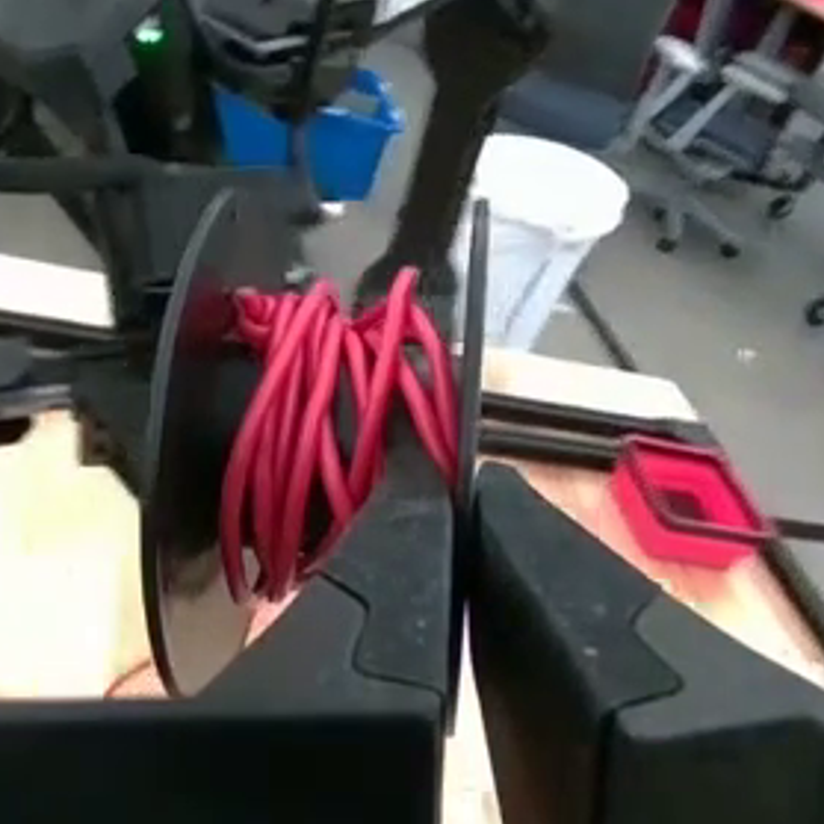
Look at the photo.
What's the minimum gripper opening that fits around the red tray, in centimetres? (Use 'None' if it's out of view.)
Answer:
13.7
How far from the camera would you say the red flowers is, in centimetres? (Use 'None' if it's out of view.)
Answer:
None
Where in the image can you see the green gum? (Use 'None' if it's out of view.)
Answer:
None
